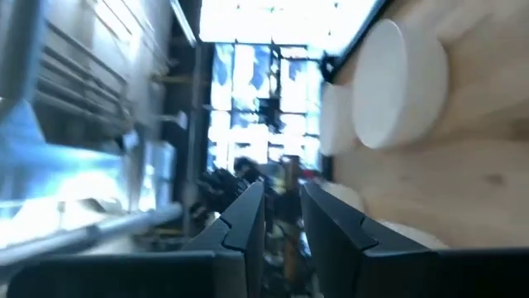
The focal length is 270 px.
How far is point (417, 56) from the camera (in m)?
0.277
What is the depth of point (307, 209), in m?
0.097
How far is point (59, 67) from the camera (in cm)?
248.7
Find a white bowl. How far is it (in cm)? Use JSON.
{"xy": [384, 108], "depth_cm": 39.9}
